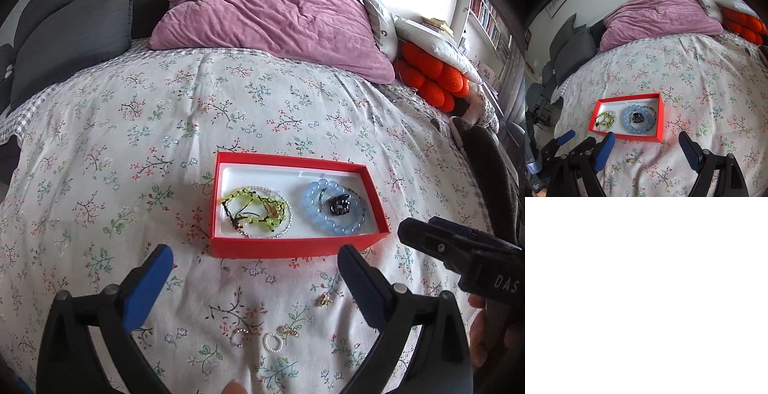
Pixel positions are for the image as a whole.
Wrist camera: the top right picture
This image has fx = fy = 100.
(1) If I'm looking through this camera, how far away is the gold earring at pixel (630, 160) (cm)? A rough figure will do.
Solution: The camera is 18 centimetres from the gold earring at pixel (630, 160).
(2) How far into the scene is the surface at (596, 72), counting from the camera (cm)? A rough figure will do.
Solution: Estimated at 41 centimetres.
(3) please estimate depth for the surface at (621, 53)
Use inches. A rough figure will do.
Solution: Its depth is about 16 inches.
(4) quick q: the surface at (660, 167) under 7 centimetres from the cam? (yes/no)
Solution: No
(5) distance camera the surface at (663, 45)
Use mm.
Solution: 344 millimetres.
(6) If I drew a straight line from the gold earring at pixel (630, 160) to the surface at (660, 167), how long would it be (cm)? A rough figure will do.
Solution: Around 7 centimetres, point to point.
